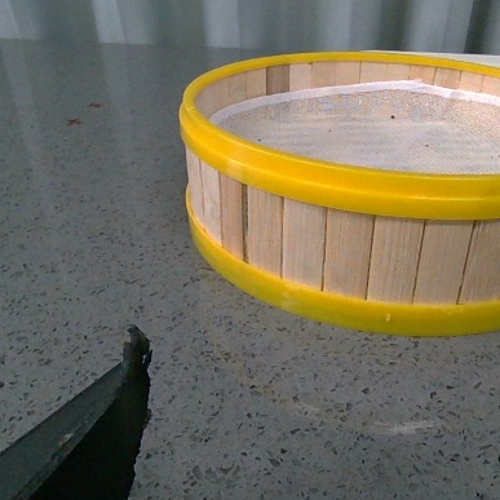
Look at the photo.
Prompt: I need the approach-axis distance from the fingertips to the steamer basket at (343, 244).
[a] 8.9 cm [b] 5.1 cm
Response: [a] 8.9 cm

